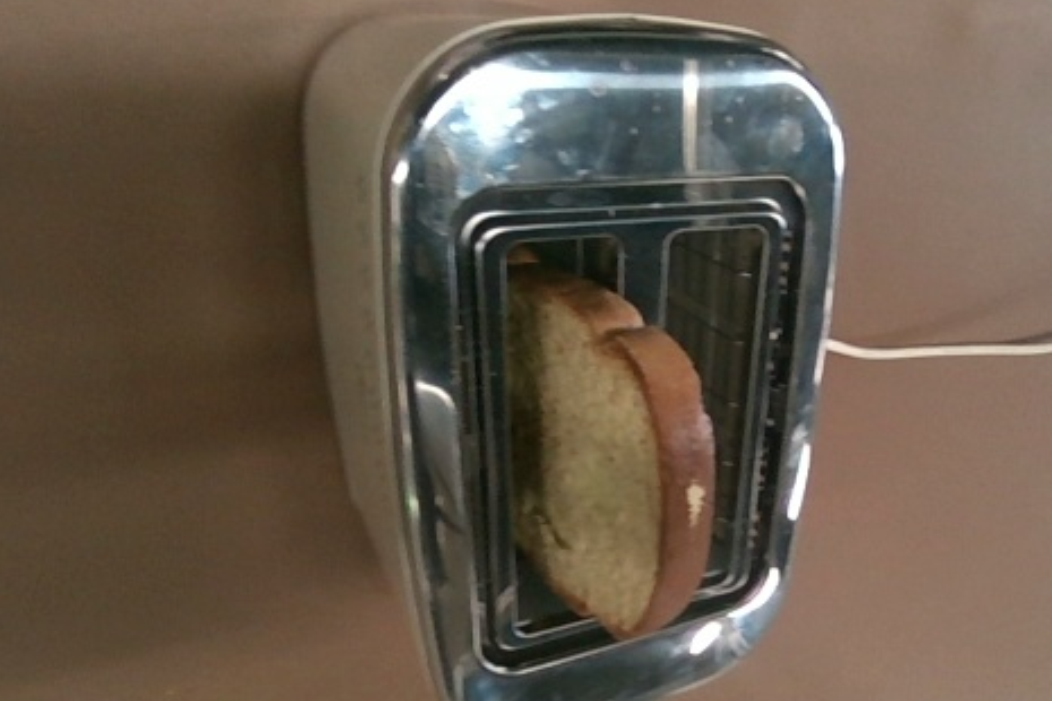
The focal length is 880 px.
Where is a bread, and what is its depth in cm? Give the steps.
Location: (614, 460)
Edge pixels: (604, 291), (621, 636)
Apparent size = √((621 − 604)² + (636 − 291)²) = 345 px
True size ≈ 10.7 cm
Depth = focal length × true size / apparent size = 880 × 10.7 / 345 = 27.3 cm
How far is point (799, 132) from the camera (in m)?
0.273
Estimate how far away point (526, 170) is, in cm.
23.9
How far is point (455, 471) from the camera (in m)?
0.269
